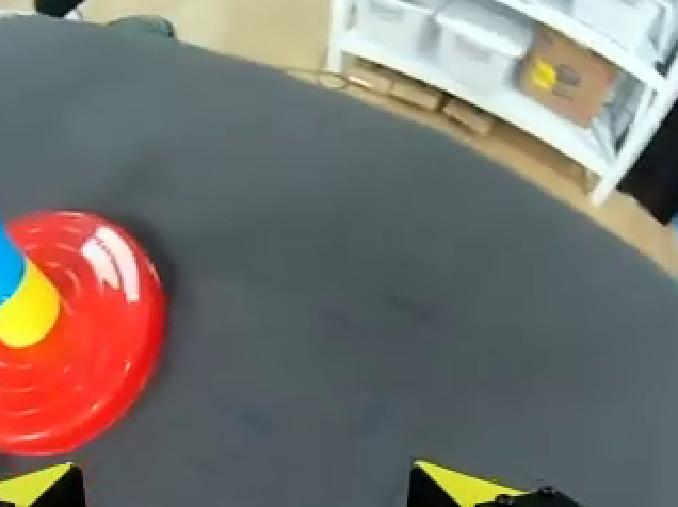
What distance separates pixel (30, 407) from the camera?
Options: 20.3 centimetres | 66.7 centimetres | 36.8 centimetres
20.3 centimetres
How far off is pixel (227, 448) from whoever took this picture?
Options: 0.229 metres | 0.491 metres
0.229 metres
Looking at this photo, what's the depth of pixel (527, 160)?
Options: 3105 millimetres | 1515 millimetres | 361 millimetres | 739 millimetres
1515 millimetres
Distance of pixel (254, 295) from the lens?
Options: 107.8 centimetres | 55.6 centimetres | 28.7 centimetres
28.7 centimetres
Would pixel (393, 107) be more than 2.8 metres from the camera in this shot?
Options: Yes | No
No
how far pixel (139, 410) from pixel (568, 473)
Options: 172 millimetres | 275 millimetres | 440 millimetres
275 millimetres
